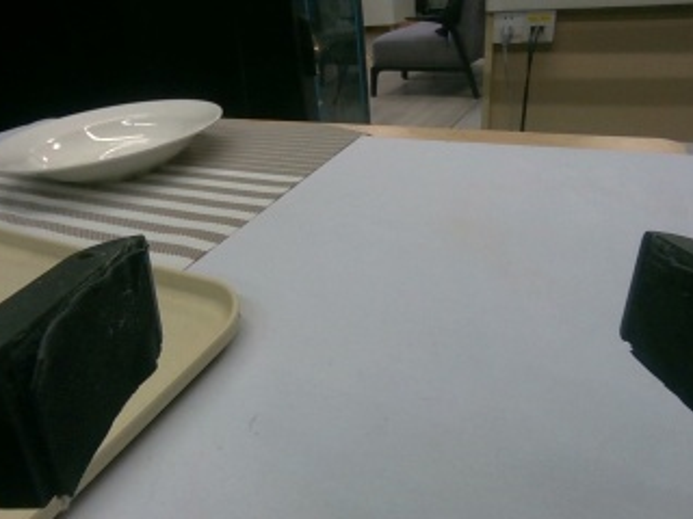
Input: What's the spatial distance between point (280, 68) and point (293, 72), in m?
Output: 0.053 metres
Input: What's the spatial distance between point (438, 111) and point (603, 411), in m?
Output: 3.131 metres
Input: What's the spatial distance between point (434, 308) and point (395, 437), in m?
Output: 0.079 metres
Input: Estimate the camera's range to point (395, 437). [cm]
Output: 17.3 centimetres
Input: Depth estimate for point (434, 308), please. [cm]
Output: 23.4 centimetres
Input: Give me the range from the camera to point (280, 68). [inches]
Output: 61.2 inches
